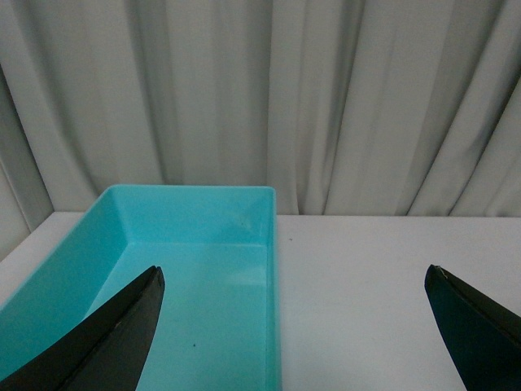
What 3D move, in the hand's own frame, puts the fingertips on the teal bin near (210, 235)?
left by 84 mm; down by 225 mm; forward by 325 mm
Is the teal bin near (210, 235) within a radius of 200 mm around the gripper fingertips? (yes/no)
no
